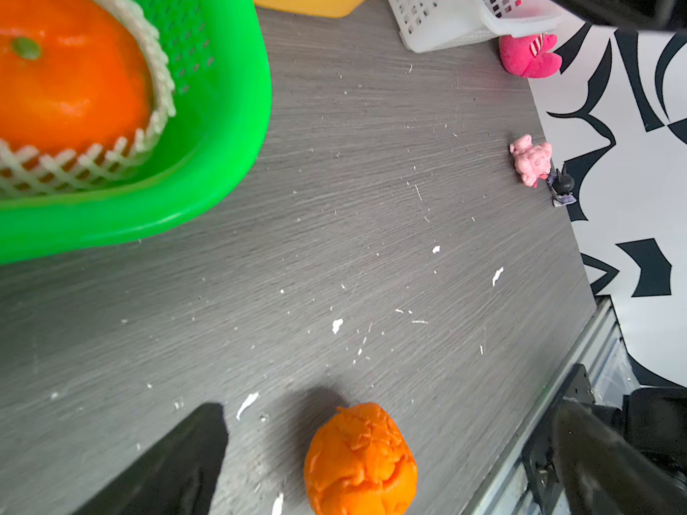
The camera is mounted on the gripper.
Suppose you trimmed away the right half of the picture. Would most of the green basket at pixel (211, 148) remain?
Yes
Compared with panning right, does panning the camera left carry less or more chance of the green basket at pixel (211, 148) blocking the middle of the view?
More
